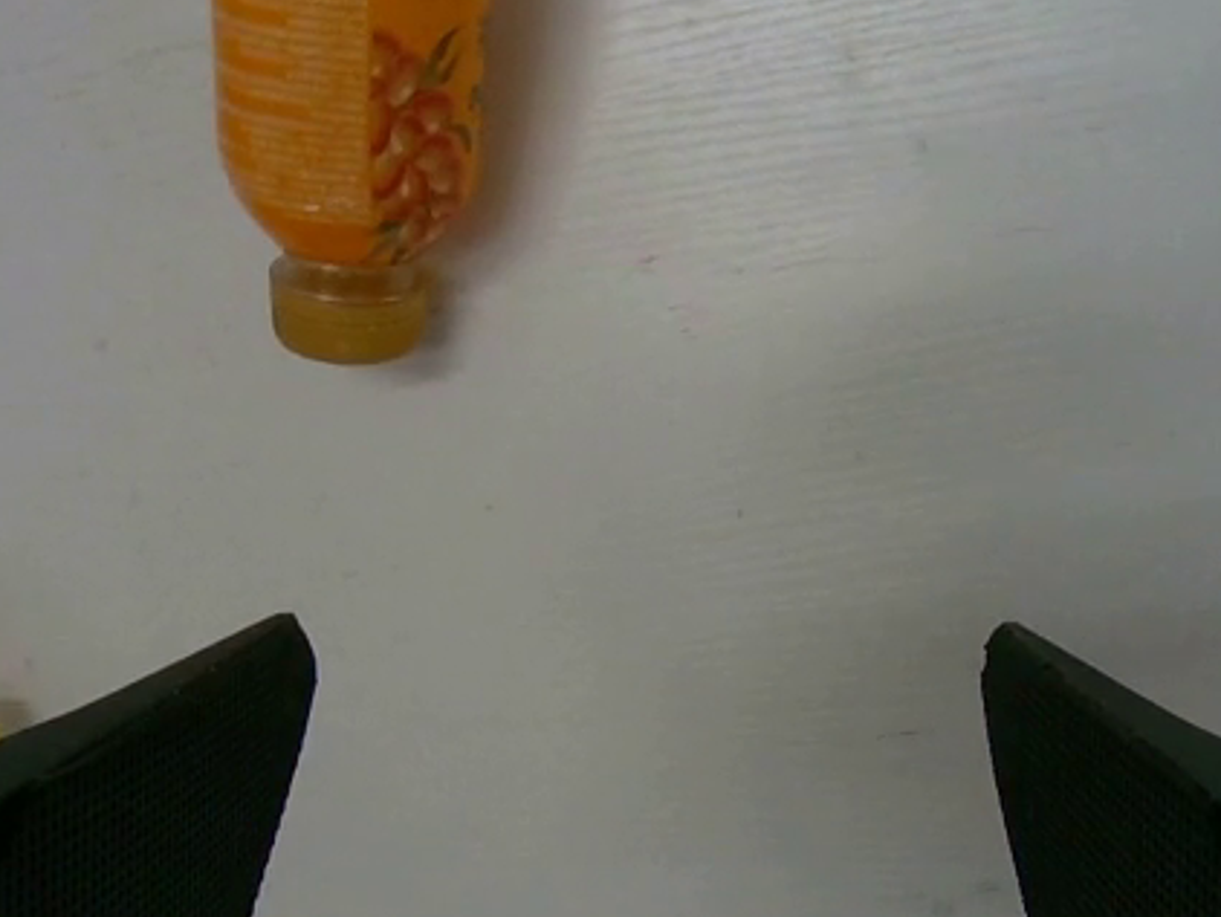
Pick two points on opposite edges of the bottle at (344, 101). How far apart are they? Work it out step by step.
Real size ≈ 5.9 cm
Edge pixels: (218, 101), (478, 101)
Size in the image = 478 - 218 = 260 px
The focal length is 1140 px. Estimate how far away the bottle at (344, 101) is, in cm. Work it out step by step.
Distance from the camera = focal length · real size / size in the image = 1140 · 5.9 / 260 = 25.9 cm
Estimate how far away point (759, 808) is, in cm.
33.7
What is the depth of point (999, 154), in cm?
27.7
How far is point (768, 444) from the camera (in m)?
0.309
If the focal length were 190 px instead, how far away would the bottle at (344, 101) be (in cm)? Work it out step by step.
Distance from the camera = focal length · real size / size in the image = 190 · 5.9 / 260 = 4.3 cm
